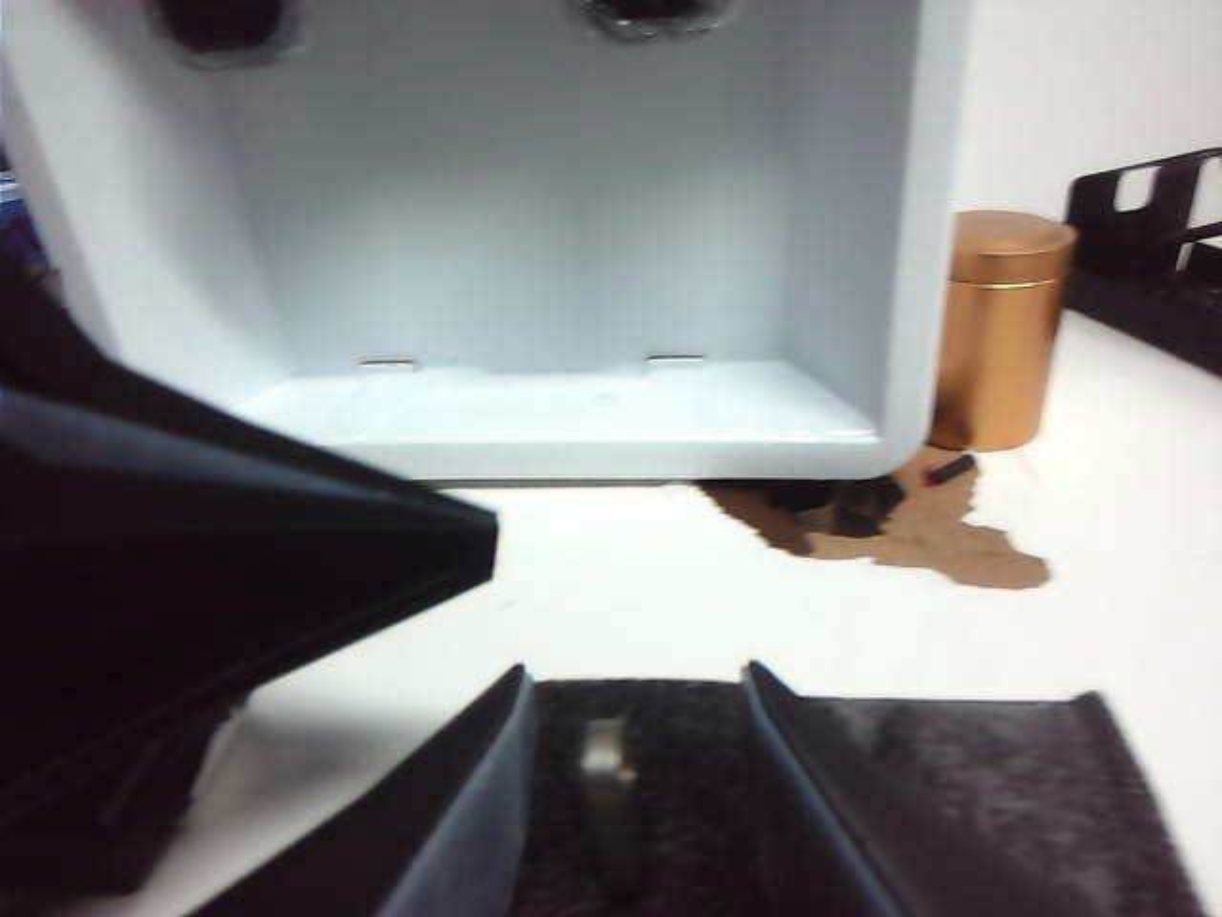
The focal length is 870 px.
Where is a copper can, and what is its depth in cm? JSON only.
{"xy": [1012, 266], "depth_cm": 24.5}
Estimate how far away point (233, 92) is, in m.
0.258
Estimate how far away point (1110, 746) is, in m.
0.134
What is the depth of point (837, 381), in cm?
25.5
